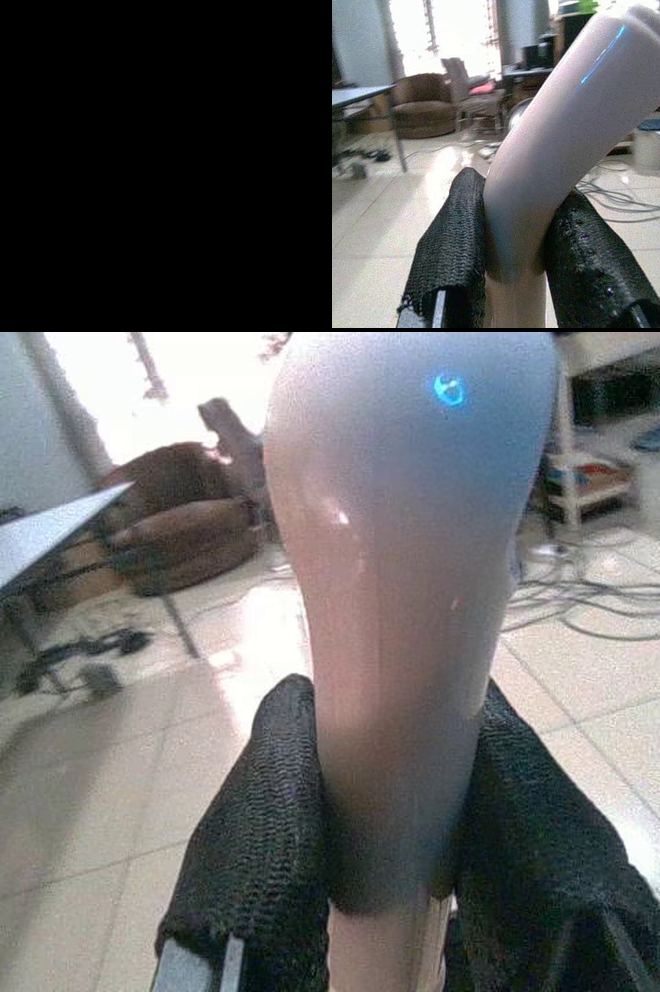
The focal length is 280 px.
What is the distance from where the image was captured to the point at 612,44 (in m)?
0.062

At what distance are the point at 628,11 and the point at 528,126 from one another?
0.034m

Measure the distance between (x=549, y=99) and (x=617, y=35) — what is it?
2.0 centimetres

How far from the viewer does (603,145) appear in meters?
0.070

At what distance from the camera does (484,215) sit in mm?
75

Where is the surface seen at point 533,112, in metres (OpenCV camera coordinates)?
(0.010, -0.013, 0.071)

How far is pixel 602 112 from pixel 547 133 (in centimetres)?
1.3

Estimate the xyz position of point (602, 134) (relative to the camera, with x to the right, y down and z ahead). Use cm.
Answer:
(2.5, -0.7, 6.7)

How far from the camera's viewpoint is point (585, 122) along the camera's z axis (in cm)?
6.5

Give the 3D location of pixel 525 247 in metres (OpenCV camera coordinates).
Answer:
(0.008, 0.022, 0.074)

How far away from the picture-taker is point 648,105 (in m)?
0.067

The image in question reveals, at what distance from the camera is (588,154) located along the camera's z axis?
6.9cm

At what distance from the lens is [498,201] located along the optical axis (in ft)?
0.240

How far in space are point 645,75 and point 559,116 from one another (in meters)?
0.021

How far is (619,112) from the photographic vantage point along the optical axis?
6.5 cm

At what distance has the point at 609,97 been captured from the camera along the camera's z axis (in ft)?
0.208

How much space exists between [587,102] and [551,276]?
42mm
